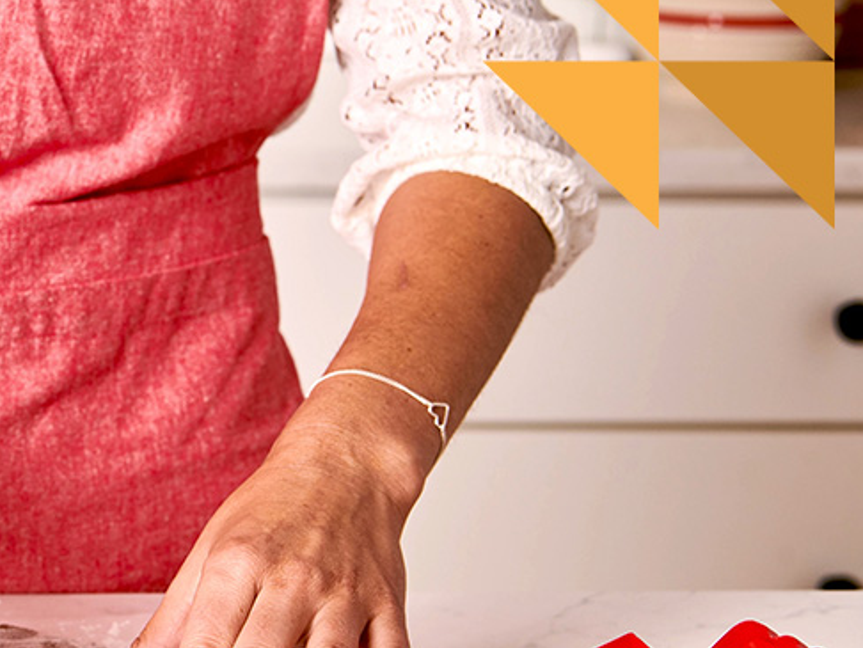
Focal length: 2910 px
The camera sees the gold bracelet at a depth of 137 cm.
End to end, the gold bracelet spans about 6 cm.
